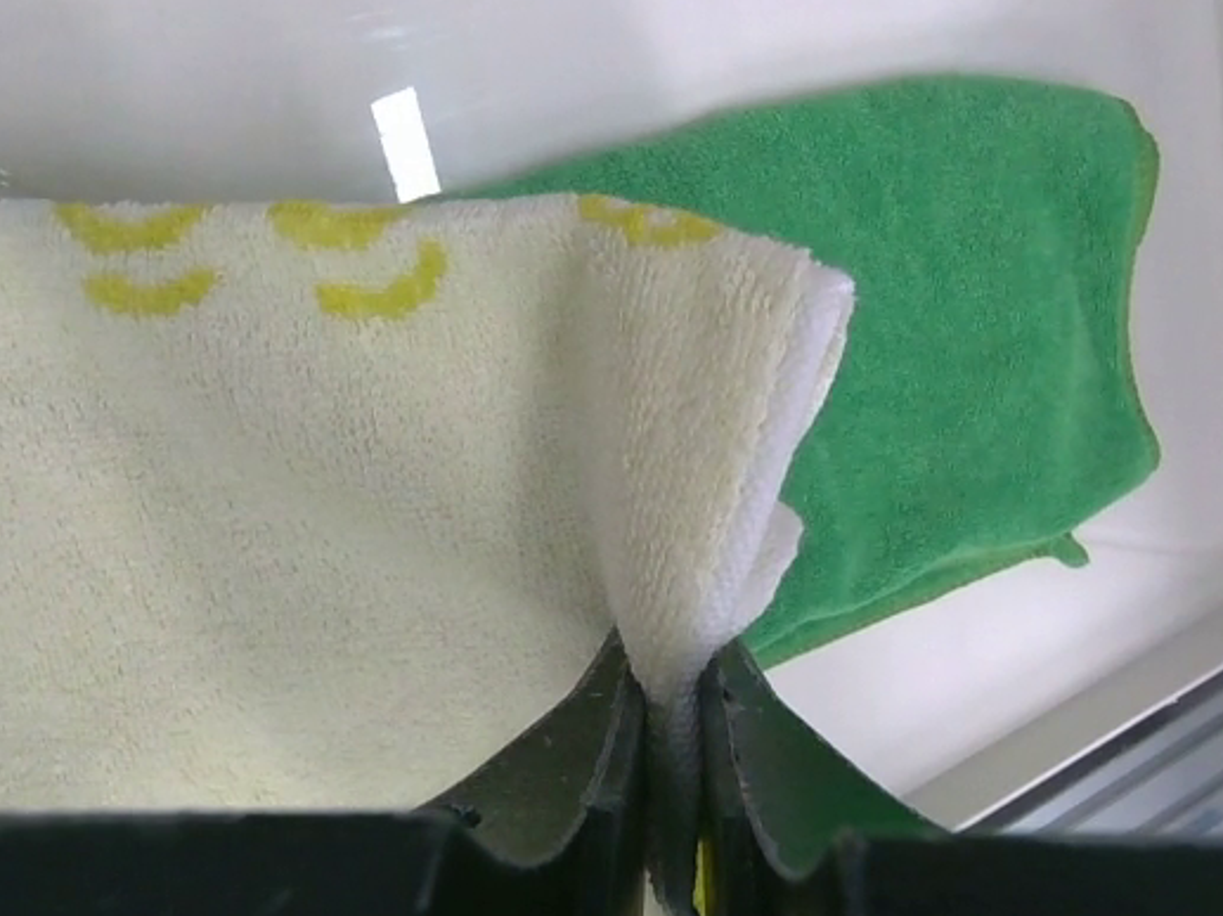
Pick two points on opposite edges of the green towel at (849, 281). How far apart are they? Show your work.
Physical size: about 15.1 cm
Endpoints: (793, 102), (947, 590)
Size in pixels = sqrt((947 - 793)^2 + (590 - 102)^2) = 512 px
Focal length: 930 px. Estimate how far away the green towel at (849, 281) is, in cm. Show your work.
Distance from the camera = focal length * physical size / size in pixels = 930 * 15.1 / 512 = 27.4 cm
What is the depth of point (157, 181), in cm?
18.3
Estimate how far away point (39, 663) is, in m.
0.16
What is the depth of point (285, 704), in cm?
16.8
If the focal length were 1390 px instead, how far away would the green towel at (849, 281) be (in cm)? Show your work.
Distance from the camera = focal length * physical size / size in pixels = 1390 * 15.1 / 512 = 41.0 cm
